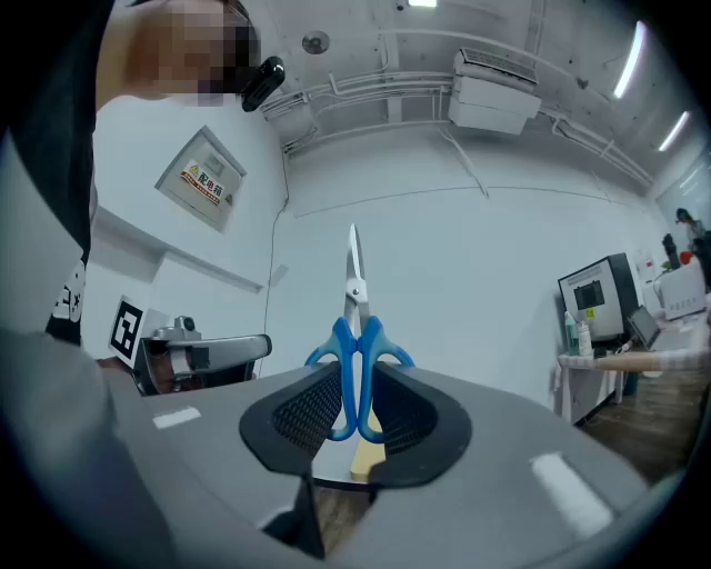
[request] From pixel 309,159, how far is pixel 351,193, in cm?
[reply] Around 79.8 centimeters.
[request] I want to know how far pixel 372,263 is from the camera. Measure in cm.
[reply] That's 111.0 centimeters.
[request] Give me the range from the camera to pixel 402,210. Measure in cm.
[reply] Around 119.2 centimeters.
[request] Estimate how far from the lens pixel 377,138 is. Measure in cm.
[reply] It's roughly 149.0 centimeters from the lens.
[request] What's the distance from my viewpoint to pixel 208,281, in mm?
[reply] 745 millimeters, roughly.
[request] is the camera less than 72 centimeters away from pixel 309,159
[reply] no
